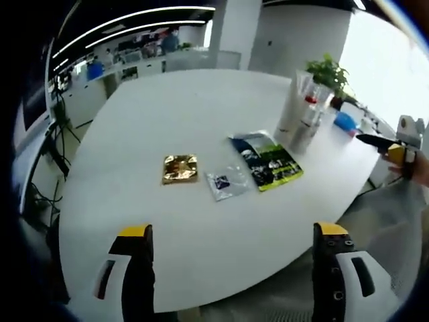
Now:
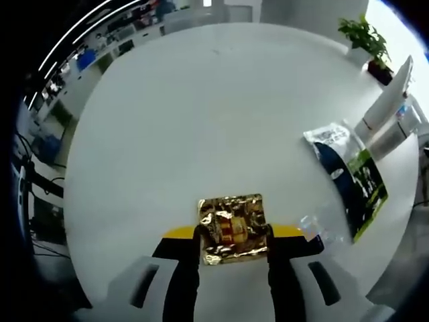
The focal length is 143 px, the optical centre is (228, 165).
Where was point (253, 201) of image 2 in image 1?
[191, 157]
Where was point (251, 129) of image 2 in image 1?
[199, 132]
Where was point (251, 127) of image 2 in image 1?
[199, 131]
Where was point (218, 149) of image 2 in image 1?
[181, 138]
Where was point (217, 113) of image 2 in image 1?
[185, 125]
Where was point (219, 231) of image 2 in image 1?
[172, 167]
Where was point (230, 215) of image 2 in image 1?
[179, 161]
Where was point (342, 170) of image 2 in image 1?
[249, 150]
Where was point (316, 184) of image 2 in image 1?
[229, 155]
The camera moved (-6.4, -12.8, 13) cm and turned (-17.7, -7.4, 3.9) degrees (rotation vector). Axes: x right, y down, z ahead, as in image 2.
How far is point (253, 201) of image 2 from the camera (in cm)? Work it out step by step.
Match in image 1: (191, 157)
Lens distortion: small
Without the rotation = (191, 157) rotated by (17.7, 7.4, -3.9) degrees = (207, 113)
Parallax in y = 113 − 201 = -88 px
Pixels from centre = 113 − 165 = -52 px
Depth = (focal length × move down − pixels from centre × move ahead) / parallax = (143 × (-12.8) − (-52) × 13) / (-88) = (-1830.4 − (-676)) / (-88) = -1154.4 / (-88) = 13.1 cm
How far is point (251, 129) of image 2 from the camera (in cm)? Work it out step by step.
Match in image 1: (199, 132)
Lens distortion: small
Without the rotation = (199, 132) rotated by (17.7, 7.4, -3.9) degrees = (211, 83)
Parallax in y = 83 − 129 = -46 px
Pixels from centre = 83 − 165 = -82 px
Depth = (focal length × move down − pixels from centre × move ahead) / parallax = (143 × (-12.8) − (-82) × 13) / (-46) = (-1830.4 − (-1066)) / (-46) = -764.4 / (-46) = 16.6 cm
